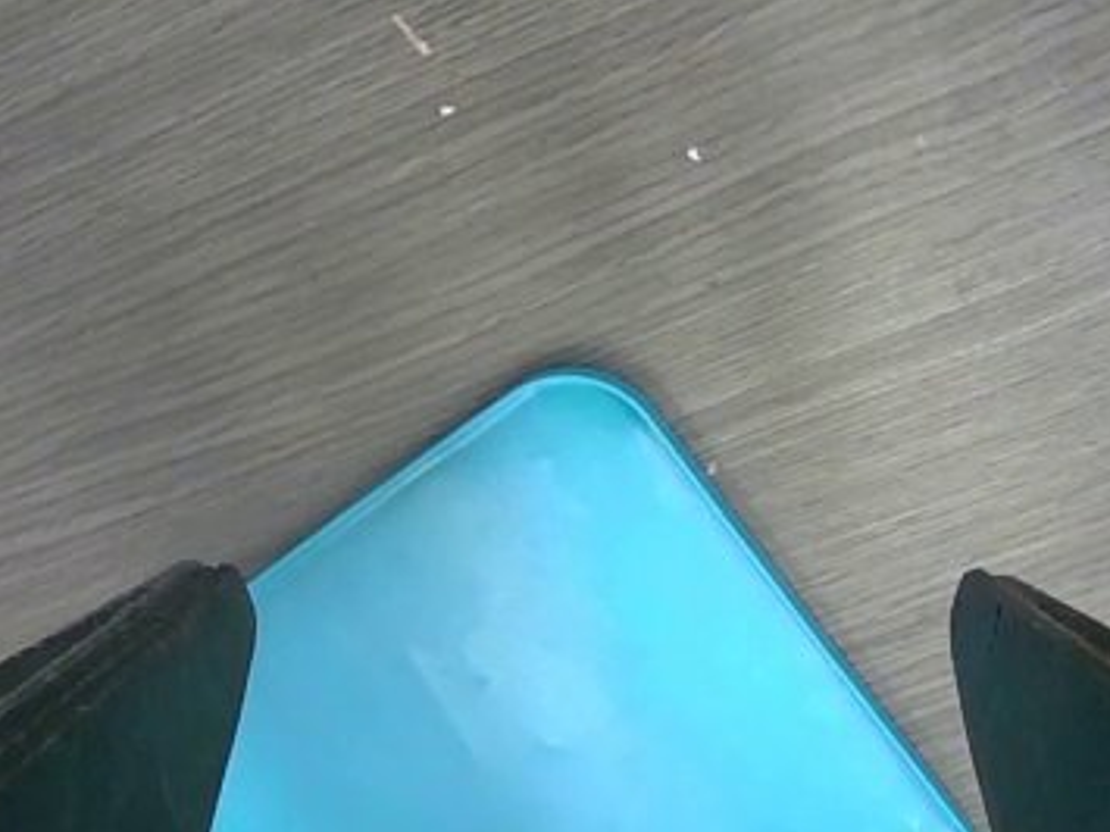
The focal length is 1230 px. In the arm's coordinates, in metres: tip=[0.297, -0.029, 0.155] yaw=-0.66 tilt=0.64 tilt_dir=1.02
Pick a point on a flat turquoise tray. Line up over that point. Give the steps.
Flat turquoise tray: pixel (592, 811)
Going straight down, the gripper lands at: (651, 376)
Gap right in the picture ≈ -0.015 m
Gap up in the picture ≈ -0.115 m
Picture right, in the arm's axes = (cos(yaw), sin(yaw)) = (cos(-0.66), sin(-0.66)) = (0.790, -0.613)
Picture up, in the arm's axes = (-sin(yaw), cos(yaw)) = (0.613, 0.790)
Move = gap right * picture right + gap up * picture up = -0.015 * (0.790, -0.613) + (-0.115) * (0.613, 0.790) = (-0.082, -0.082) m
Target = tip + move = (0.297, -0.029) + (-0.082, -0.082) = (0.215, -0.111) m
Length of the move = sqrt((-0.082)^2 + (-0.082)^2) = 0.116 m
Lined up before moving (within 0.02 m)? 0.116 >= 0.02, so no
